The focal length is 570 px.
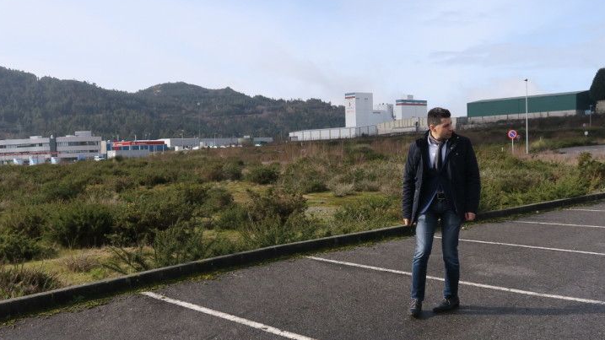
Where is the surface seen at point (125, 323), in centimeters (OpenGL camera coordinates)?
(-170, -147, -521)

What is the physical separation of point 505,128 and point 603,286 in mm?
78305

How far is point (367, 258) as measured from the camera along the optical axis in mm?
8294

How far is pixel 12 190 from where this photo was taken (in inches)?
757

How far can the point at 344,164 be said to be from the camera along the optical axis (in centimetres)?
2776

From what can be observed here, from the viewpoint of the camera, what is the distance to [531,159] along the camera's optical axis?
28619 millimetres

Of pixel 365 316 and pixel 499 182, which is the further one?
pixel 499 182

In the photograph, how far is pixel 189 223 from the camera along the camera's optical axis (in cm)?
953

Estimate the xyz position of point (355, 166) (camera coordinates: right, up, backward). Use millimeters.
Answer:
(2290, 118, -25918)

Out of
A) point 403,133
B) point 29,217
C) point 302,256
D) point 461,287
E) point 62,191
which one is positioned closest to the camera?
point 461,287

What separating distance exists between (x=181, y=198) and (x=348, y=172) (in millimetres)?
11639

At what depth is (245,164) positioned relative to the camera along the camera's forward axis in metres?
30.2

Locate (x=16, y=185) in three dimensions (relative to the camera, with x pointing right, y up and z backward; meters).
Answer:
(-11.51, -0.59, -21.64)

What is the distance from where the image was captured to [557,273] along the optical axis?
7.40 m

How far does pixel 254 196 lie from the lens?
39.5ft

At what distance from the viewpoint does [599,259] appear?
328 inches

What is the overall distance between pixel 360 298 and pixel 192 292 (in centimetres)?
188

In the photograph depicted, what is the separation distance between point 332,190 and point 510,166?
8267 millimetres

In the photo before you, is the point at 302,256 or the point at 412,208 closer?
the point at 412,208

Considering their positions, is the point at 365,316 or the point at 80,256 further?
the point at 80,256

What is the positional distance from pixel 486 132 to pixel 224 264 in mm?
73836

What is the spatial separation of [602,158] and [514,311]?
24.2m

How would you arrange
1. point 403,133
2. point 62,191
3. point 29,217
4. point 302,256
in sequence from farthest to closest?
point 403,133 > point 62,191 > point 29,217 > point 302,256
